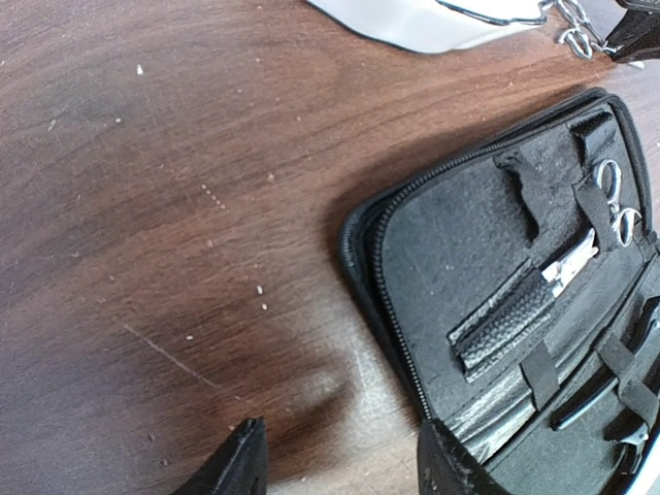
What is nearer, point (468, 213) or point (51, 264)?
point (51, 264)

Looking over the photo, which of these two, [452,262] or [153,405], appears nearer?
[153,405]

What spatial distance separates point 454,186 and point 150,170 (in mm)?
108

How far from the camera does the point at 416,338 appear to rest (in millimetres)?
118

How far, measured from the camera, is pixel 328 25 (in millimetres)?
124

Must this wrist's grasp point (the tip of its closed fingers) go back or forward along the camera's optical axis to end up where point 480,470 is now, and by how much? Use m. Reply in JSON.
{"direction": "back", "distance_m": 0.030}

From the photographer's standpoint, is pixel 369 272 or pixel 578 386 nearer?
pixel 369 272

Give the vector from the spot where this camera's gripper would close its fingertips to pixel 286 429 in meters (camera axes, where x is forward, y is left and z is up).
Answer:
(0.019, 0.020, -0.008)

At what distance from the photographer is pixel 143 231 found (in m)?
0.102

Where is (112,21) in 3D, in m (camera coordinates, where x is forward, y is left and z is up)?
(0.098, 0.092, 0.096)

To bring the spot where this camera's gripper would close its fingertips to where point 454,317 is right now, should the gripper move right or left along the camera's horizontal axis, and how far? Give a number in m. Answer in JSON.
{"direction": "right", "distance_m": 0.042}

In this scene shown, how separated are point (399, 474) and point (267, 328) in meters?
0.083

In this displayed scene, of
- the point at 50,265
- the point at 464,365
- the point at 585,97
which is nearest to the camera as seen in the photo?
the point at 50,265

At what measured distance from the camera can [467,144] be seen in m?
0.139

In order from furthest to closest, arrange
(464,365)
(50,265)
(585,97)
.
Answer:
(585,97) → (464,365) → (50,265)

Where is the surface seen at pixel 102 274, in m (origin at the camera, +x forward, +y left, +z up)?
(0.097, 0.078, -0.006)

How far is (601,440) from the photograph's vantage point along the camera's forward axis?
0.132 metres

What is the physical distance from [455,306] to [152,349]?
108 millimetres

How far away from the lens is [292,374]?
114 millimetres

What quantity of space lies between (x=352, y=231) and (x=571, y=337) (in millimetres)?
127

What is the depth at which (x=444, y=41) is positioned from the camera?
0.118 meters

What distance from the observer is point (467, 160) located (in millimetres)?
122

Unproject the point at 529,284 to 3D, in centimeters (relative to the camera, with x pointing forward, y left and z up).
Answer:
(13.3, -8.1, -1.1)

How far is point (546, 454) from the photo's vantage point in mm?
128

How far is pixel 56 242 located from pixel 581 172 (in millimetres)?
235

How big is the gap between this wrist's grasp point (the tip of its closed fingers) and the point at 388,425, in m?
0.037

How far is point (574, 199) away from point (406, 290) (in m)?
0.109
